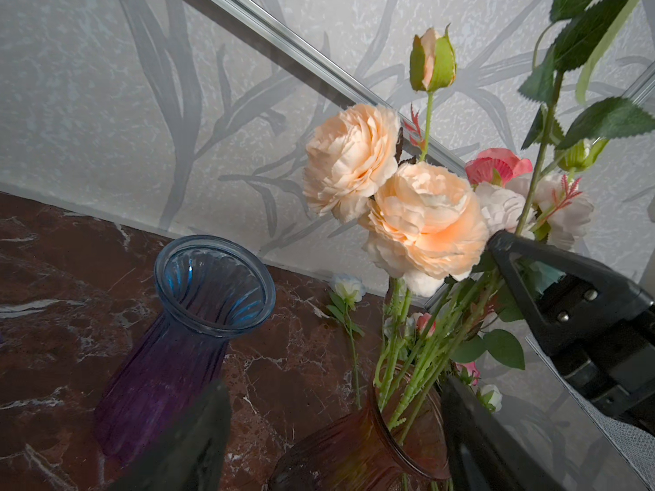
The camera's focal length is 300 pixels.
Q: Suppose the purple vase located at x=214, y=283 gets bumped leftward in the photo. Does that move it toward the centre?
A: no
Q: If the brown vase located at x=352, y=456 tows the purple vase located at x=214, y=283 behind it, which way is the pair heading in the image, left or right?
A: right
